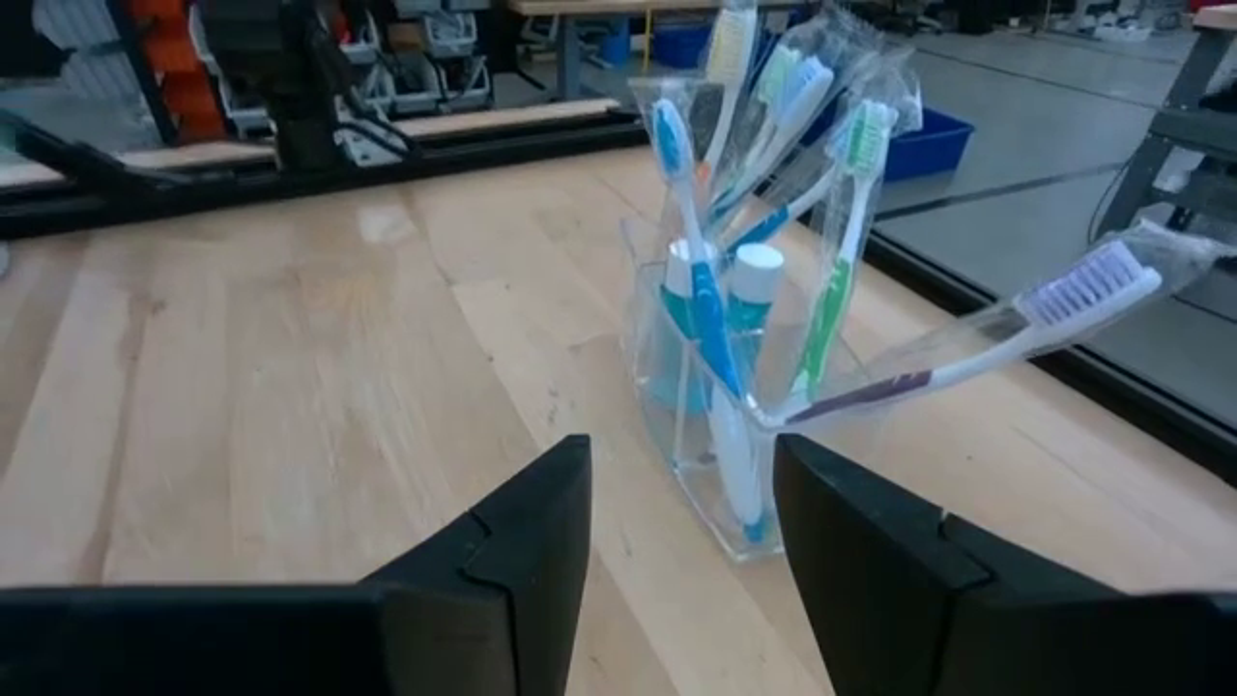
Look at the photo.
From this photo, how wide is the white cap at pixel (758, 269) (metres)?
Just about 0.022 m.

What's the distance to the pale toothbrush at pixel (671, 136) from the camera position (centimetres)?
24.0 cm, roughly.

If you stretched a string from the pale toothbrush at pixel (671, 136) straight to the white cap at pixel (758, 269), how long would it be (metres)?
Roughly 0.074 m.

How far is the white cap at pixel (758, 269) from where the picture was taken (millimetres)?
Its depth is about 280 mm.

